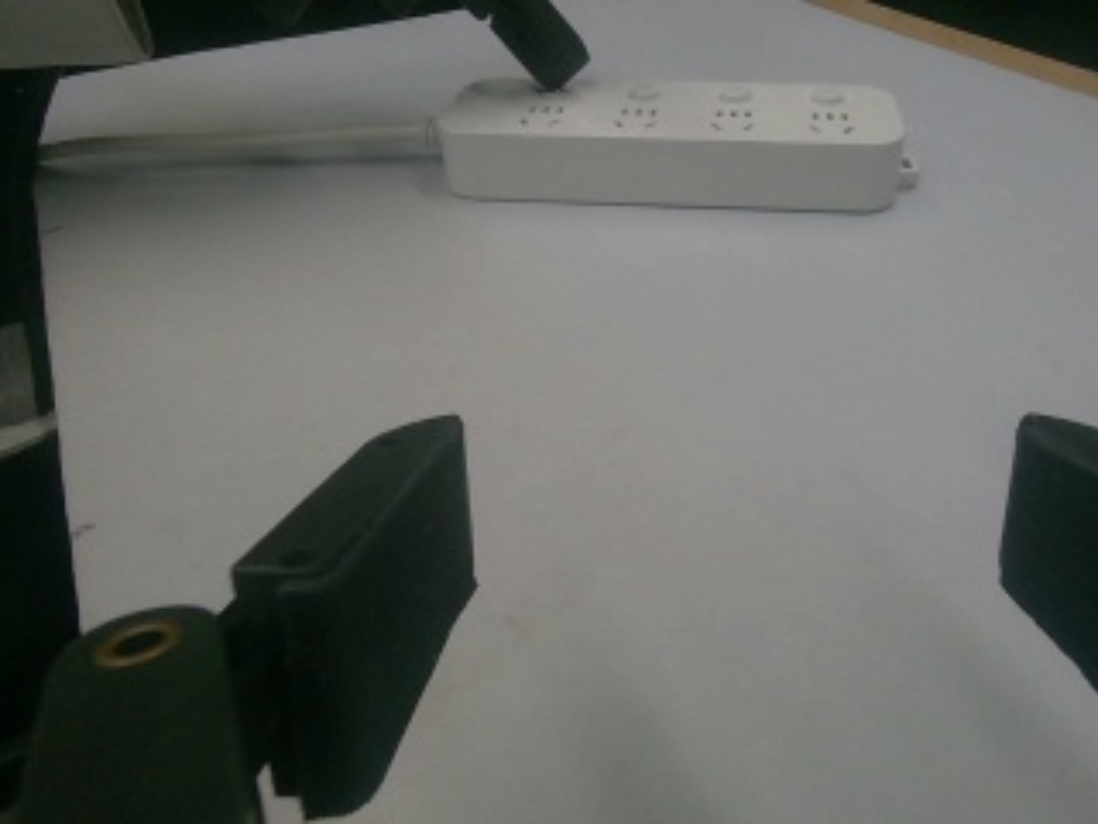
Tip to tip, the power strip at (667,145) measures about 0.194 m.
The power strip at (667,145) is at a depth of 0.310 m.
